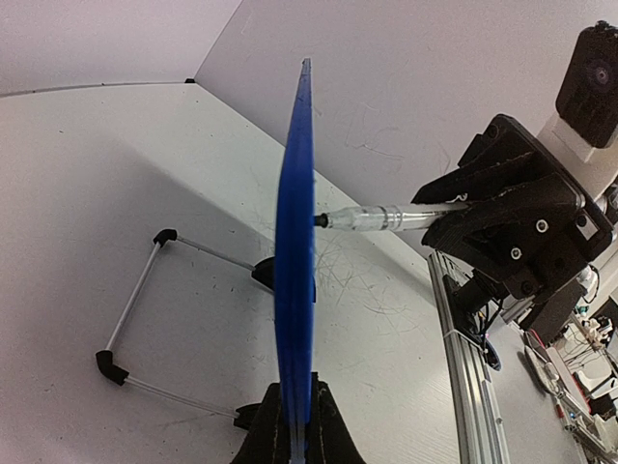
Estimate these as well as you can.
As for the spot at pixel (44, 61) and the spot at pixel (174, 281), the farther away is the spot at pixel (44, 61).
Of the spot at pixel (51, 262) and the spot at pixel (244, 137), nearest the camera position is the spot at pixel (51, 262).
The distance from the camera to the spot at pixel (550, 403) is 56.6 cm.
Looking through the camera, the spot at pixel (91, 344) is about 17.9 cm away.
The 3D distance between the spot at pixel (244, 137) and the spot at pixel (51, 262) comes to 48.3 cm.
